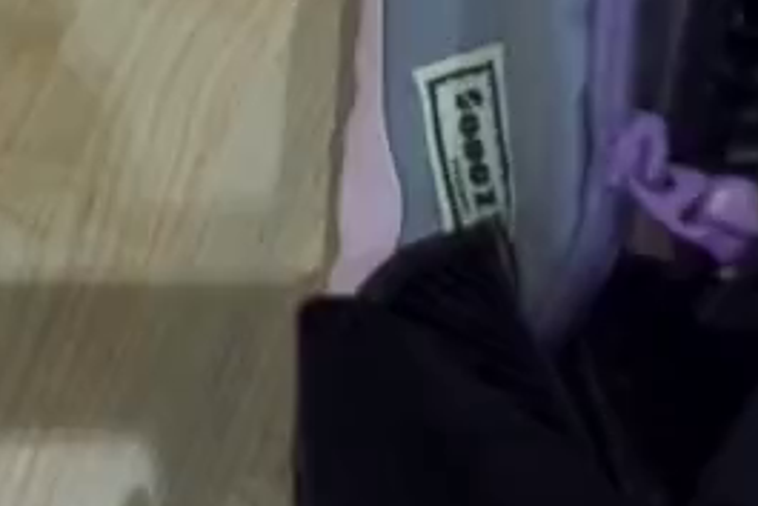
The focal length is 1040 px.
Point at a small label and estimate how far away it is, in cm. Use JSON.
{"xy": [461, 84], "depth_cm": 21.2}
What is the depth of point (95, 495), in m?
0.228
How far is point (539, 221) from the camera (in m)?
0.180
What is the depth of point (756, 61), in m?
0.148
